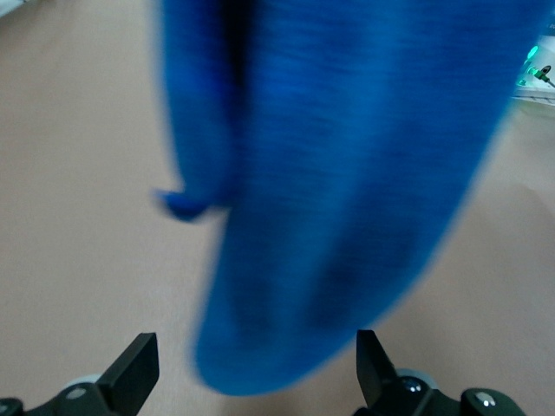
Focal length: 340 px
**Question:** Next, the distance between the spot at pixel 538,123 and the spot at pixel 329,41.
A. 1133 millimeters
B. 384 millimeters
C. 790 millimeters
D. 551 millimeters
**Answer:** C.

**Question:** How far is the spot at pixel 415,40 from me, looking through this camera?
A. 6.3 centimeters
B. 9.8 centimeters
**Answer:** B.

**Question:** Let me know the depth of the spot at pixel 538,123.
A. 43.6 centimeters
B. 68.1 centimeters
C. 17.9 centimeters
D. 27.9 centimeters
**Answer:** B.

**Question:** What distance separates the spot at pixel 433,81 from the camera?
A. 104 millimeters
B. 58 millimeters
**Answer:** A.

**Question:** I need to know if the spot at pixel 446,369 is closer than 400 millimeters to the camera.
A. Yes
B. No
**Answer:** A.

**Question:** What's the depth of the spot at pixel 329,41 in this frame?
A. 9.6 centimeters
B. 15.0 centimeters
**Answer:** A.

